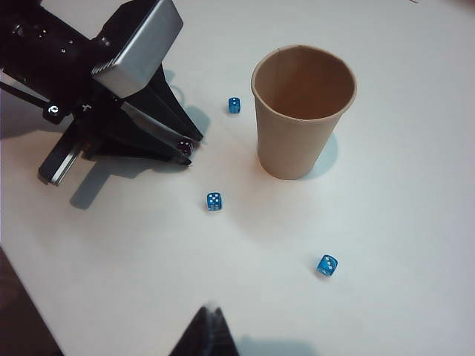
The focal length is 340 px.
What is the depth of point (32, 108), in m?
0.346
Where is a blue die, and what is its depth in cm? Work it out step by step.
Location: (327, 266)
Opposite edges: (323, 273), (332, 257)
Apparent size = sqrt((332 - 323)**2 + (273 - 257)**2) = 18 px
Physical size ~ 1.4 cm
Depth = focal length * physical size / apparent size = 340 * 1.4 / 18 = 26.4 cm
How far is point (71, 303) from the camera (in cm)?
24.8
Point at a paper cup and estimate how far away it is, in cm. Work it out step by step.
Location: (304, 87)
Opposite edges: (259, 158), (324, 51)
Apparent size = sqrt((324 - 259)**2 + (158 - 51)**2) = 125 px
Physical size ~ 10.2 cm
Depth = focal length * physical size / apparent size = 340 * 10.2 / 125 = 27.7 cm
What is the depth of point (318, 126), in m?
0.229
